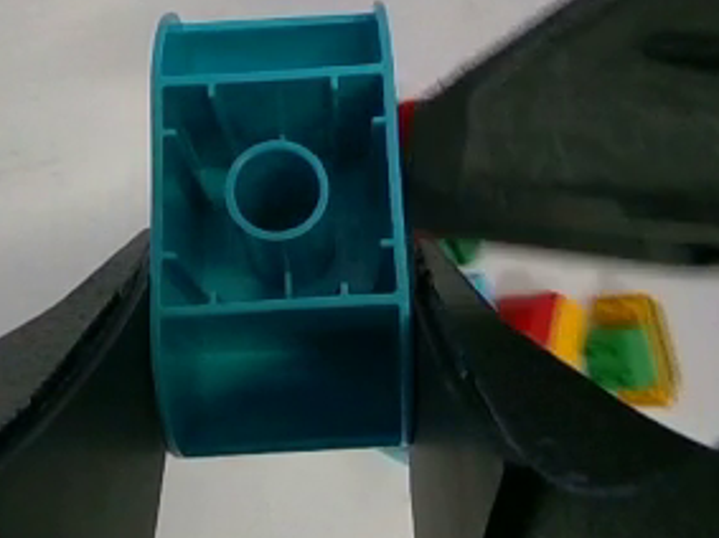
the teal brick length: 55 mm.
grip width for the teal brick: 31 mm.
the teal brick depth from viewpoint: 123 mm.
